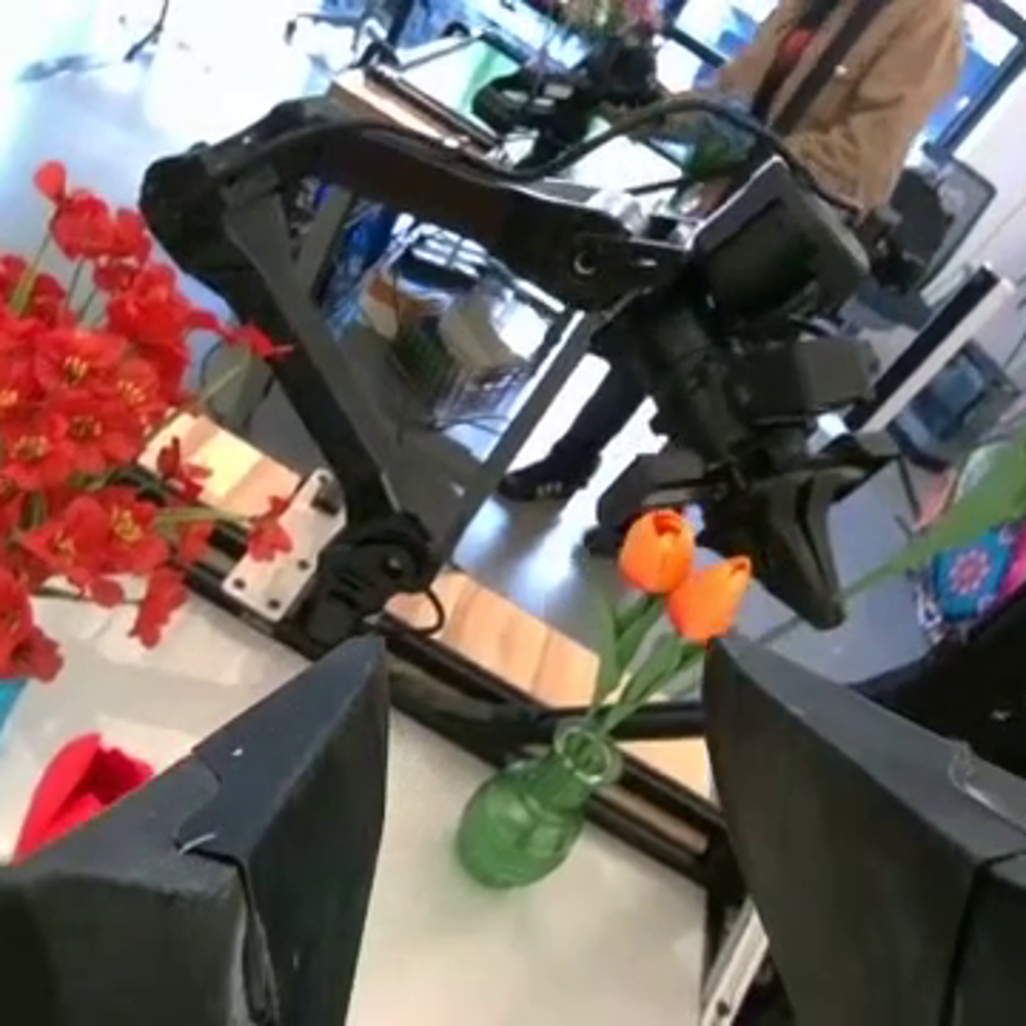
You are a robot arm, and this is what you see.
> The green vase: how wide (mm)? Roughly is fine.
The real width of the green vase is roughly 65 mm.
